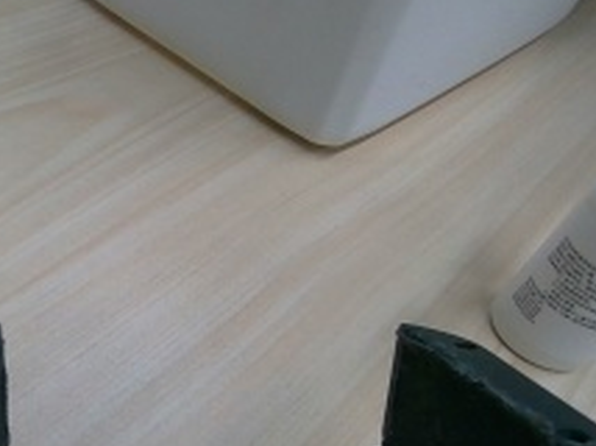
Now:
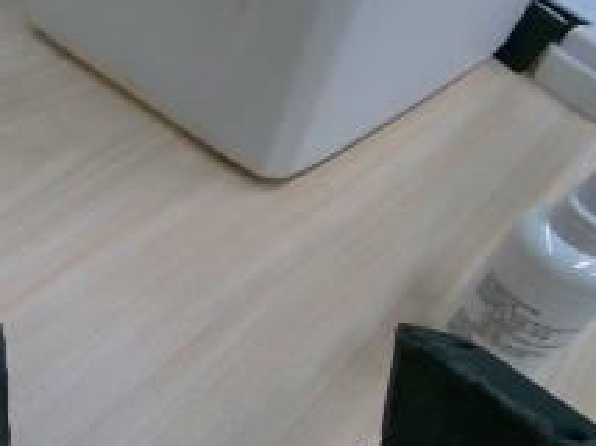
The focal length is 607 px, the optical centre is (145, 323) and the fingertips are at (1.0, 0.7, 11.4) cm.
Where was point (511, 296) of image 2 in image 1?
[588, 264]
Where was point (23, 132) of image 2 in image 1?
[71, 95]
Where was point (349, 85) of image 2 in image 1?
[413, 47]
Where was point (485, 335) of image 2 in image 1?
[556, 306]
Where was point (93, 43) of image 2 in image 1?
[143, 5]
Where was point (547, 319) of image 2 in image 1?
out of view
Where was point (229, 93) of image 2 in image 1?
[286, 56]
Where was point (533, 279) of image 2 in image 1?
out of view
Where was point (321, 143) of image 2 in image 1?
[380, 110]
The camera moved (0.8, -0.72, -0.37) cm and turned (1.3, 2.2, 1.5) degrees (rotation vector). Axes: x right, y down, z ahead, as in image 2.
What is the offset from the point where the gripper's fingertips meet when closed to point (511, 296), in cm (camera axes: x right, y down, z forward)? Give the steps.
In image 1: (588, 264)
Lens distortion: small
Corrected for the turn = (588, 264) rotated by (-1.3, -2.2, -1.5) degrees = (551, 268)
Parallax in x = 551 - 511 = 40 px
Pixels from centre = 551 - 145 = 406 px
Depth = (focal length * move right - pixels from centre * move ahead) / parallax = (607 * 0.8 - 406 * (-0.37)) / 40 = (485.6 - (-150.22)) / 40 = 635.82 / 40 = 15.9 cm
Right of the camera = (x - centre x) * depth / focal length = (511 - 145) * 15.9 / 607 = 9.6 cm
Down from the camera = (y - centre y) * depth / focal length = (296 - 323) * 15.9 / 607 = -0.7 cm
Offset = (right, down, depth) - fingertips = (9.6, -0.7, 15.9) - (1.0, 0.7, 11.4) = (8.6, -1.4, 4.5) cm
Would the fingertips close on that exact spot? no
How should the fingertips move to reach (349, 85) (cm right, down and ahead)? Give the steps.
In image 1: (413, 47)
Lens distortion: small
Corrected for the turn = (413, 47) rotated by (-1.3, -2.2, -1.5) degrees = (376, 61)
Parallax in x = 376 - 349 = 27 px
Pixels from centre = 376 - 145 = 231 px
Depth = (focal length * move right - pixels from centre * move ahead) / parallax = (607 * 0.8 - 231 * (-0.37)) / 27 = (485.6 - (-85.47)) / 27 = 571.07 / 27 = 21.2 cm
Right of the camera = (x - centre x) * depth / focal length = (349 - 145) * 21.2 / 607 = 7.1 cm
Down from the camera = (y - centre y) * depth / focal length = (85 - 323) * 21.2 / 607 = -8.3 cm
Offset = (right, down, depth) - fingertips = (7.1, -8.3, 21.2) - (1.0, 0.7, 11.4) = (6.1, -9.0, 9.8) cm
Would the fingertips close on that exact spot? no
